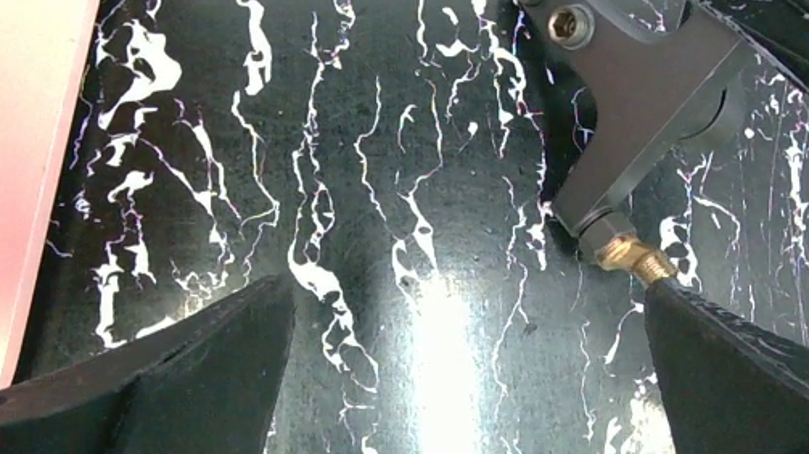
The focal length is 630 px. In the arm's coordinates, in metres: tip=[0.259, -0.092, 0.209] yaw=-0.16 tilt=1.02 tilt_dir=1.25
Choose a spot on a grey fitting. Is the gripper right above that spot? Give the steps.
Grey fitting: at (573, 23)
Going straight down, the gripper lands at: (376, 288)
Offset right in the image ~ 0.090 m
Offset up in the image ~ 0.137 m
Image right, in the arm's axes = (cos(yaw), sin(yaw)) = (cos(-0.16), sin(-0.16)) = (0.987, -0.159)
Image up, in the arm's axes = (-sin(yaw), cos(yaw)) = (0.159, 0.987)
Move = offset right * image right + offset up * image up = 0.090 * (0.987, -0.159) + 0.137 * (0.159, 0.987) = (0.111, 0.121) m
New position = tip + move = (0.259, -0.092) + (0.111, 0.121) = (0.370, 0.029) m
Length of the move = sqrt(0.111**2 + 0.121**2) = 0.164 m
Lined up (within 0.02 m)? 0.164 >= 0.02, so no
